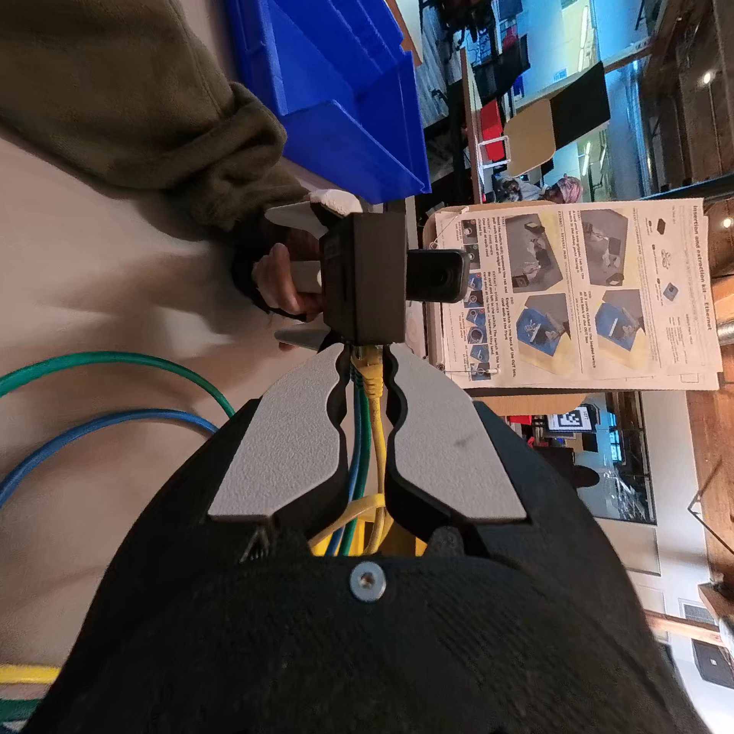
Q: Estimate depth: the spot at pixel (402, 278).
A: 5.0 in
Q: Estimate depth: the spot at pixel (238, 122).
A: 8.0 in
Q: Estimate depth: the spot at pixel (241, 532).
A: 2.4 in
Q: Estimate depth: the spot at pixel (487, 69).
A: 137.8 in
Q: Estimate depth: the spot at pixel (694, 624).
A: 187.1 in
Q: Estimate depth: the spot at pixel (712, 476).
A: 191.2 in
